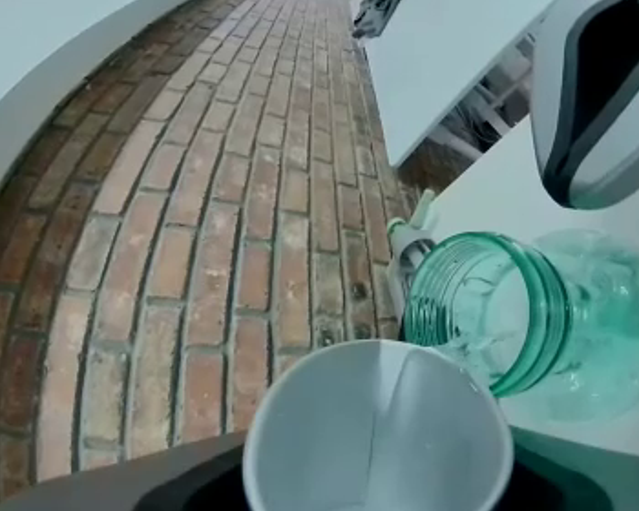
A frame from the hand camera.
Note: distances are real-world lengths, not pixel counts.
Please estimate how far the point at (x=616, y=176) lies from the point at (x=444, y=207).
about 14.7 inches

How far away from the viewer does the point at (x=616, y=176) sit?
about 2.3 inches

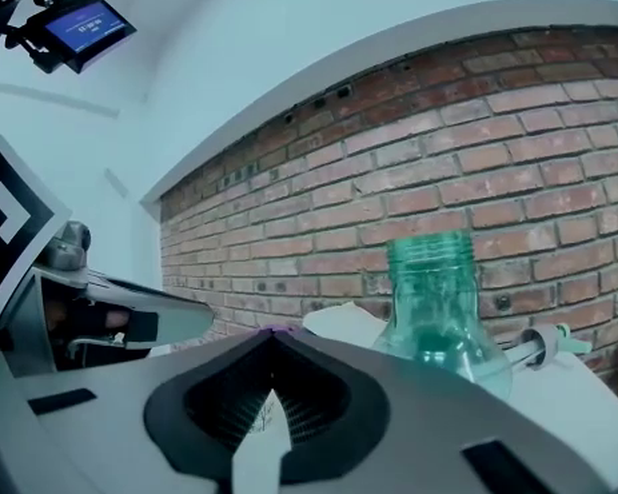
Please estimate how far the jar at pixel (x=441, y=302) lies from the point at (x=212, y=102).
about 31.7 inches

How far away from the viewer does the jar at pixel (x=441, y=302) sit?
about 4.7 inches

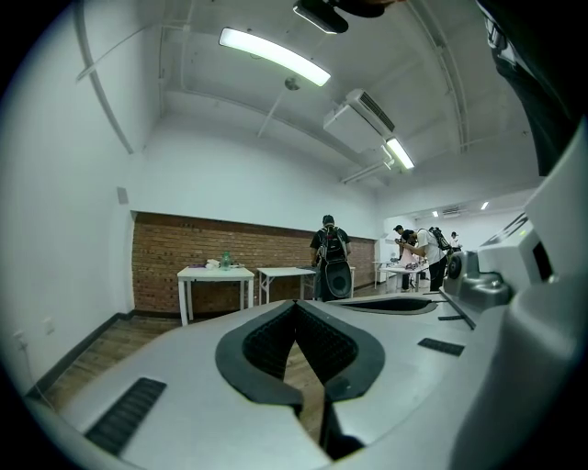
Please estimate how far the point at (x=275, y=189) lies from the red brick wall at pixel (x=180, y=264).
about 70.2 inches

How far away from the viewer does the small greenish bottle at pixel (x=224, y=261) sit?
about 60.9 inches

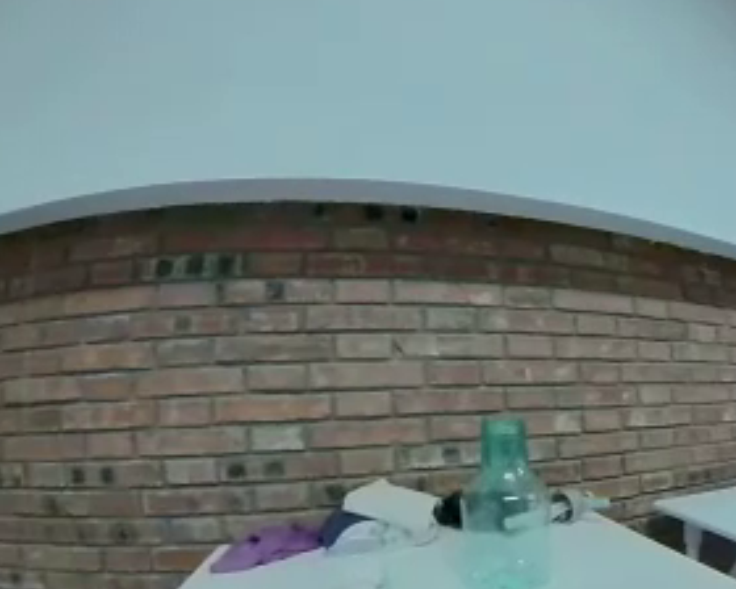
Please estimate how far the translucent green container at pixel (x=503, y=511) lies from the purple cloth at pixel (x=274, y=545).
about 17.4 inches

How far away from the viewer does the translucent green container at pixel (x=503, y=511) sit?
about 16.7 inches

